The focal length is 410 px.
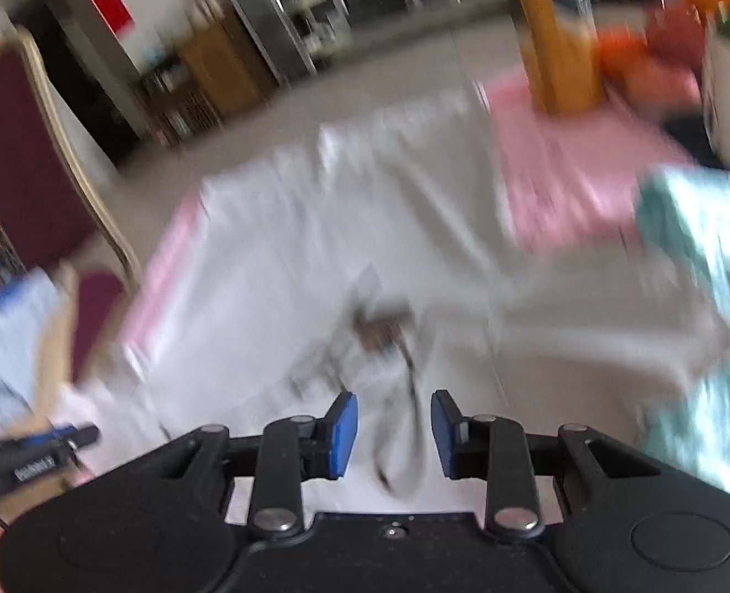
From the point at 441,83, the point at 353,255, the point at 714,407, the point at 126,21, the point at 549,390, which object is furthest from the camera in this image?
the point at 126,21

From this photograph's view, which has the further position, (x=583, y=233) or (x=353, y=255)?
(x=353, y=255)

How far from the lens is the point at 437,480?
0.225 metres

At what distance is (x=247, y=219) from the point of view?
522 millimetres

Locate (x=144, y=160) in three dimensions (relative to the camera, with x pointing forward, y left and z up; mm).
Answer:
(2793, 1754, 1067)

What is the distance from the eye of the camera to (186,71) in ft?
6.376

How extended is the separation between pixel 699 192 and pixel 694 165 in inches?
3.98

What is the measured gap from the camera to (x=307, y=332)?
35.1 cm

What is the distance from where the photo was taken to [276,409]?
31.4 cm

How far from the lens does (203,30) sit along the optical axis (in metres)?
1.740

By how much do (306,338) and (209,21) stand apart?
221.3 cm

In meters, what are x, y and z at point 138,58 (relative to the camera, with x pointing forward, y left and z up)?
(2.111, 1.548, 1.585)

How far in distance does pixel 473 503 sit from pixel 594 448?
6.19 inches

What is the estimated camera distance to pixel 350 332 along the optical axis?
0.329 metres

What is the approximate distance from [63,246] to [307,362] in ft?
1.989

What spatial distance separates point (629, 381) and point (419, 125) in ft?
1.304

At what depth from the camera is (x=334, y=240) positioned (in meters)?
0.413

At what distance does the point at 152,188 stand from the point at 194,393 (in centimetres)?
231.1

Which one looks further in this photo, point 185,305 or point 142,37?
point 142,37

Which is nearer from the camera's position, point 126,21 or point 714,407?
point 714,407

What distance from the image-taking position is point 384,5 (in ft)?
5.821

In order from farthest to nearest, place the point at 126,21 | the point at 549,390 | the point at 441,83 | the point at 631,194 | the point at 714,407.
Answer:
the point at 126,21 → the point at 441,83 → the point at 631,194 → the point at 549,390 → the point at 714,407

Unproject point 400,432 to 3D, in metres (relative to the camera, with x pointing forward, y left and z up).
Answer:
(0.256, -0.022, -0.088)
